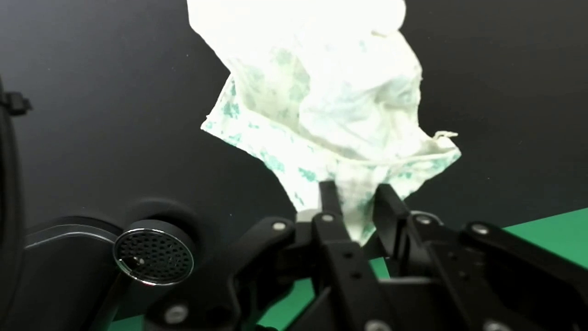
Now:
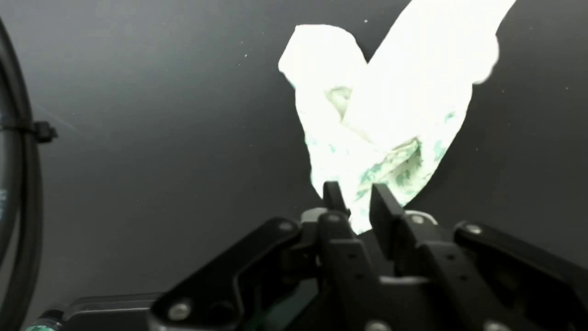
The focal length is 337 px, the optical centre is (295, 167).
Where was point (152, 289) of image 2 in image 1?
[44, 218]
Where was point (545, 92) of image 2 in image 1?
out of view
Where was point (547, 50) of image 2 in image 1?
out of view
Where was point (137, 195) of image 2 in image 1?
out of view
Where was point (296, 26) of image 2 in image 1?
out of view
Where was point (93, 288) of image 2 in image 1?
out of view
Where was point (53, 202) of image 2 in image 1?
out of view
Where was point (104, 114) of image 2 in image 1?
out of view
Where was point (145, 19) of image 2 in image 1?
out of view
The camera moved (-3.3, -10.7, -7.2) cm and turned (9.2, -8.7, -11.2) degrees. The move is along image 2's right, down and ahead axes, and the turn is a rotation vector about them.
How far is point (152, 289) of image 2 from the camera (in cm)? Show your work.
Same point in image 1: (44, 218)
Lens distortion: small
Corrected for the turn = (44, 218) rotated by (-9.2, 8.7, 11.2) degrees = (101, 225)
Parallax in y = 225 - 289 = -64 px
Pixels from centre = 225 - 167 = 58 px
Depth = (focal length · move down - pixels from centre · move ahead) / parallax = (337 · (-10.7) - 58 · (-7.2)) / (-64) = (-3605.9 - (-417.6)) / (-64) = -3188.3 / (-64) = 49.8 cm
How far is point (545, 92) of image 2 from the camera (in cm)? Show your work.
Same point in image 1: out of view, so can't triangulate
Depth ≈ 30.0 cm
